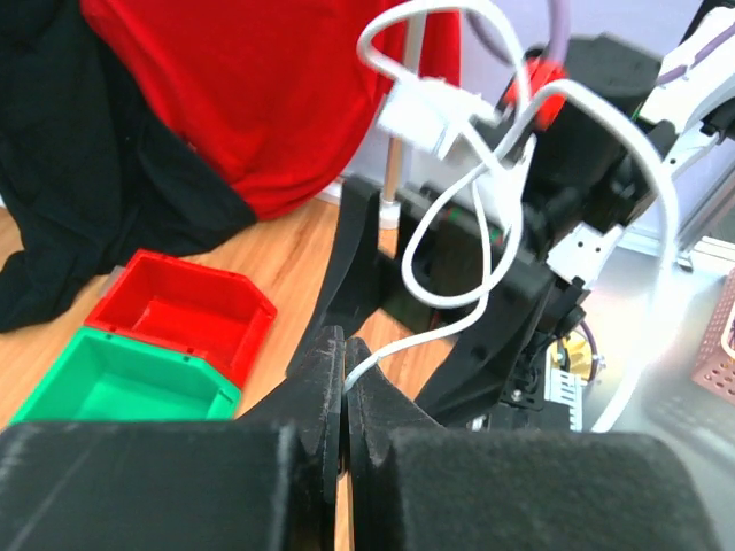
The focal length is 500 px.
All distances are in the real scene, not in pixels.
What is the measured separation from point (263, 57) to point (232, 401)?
429 mm

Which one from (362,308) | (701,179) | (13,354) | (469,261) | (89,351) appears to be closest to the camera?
(469,261)

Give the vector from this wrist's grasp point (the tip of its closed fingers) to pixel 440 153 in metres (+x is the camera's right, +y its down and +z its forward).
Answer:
(0.037, -0.070, 0.056)

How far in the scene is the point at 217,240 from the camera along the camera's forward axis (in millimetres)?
703

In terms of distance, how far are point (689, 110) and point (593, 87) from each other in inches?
6.51

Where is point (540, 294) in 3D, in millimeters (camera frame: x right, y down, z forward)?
(74, 8, 216)

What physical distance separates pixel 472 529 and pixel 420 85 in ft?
0.66

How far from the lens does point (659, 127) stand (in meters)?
0.33

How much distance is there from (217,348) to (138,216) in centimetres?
25.1

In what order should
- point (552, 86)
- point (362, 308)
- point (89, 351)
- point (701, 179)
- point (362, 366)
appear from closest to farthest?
point (362, 366), point (552, 86), point (362, 308), point (89, 351), point (701, 179)

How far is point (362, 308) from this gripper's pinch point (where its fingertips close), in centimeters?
15.0

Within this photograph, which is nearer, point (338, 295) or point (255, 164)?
point (338, 295)

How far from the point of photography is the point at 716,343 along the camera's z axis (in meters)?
0.63

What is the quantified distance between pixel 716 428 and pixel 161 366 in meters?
0.67

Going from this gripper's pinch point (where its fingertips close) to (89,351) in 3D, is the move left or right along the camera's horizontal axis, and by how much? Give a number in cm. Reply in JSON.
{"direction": "left", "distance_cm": 29.4}

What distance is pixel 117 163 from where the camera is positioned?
2.077 feet

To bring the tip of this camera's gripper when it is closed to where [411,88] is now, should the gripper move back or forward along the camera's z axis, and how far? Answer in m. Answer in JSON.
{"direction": "forward", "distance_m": 0.061}

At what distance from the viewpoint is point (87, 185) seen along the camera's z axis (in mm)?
604

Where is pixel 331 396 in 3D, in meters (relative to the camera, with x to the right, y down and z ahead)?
(-0.007, 0.023, 0.093)

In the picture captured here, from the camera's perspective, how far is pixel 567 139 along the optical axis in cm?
25.1

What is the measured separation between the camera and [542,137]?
10.03 inches

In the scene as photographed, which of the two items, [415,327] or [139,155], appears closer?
[415,327]

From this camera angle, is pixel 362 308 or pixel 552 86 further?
pixel 362 308

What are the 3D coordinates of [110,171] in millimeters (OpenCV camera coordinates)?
(-331, -134, 623)

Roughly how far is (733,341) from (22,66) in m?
0.90

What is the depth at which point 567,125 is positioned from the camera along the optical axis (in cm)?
24.5

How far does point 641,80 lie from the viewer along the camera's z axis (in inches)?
9.60
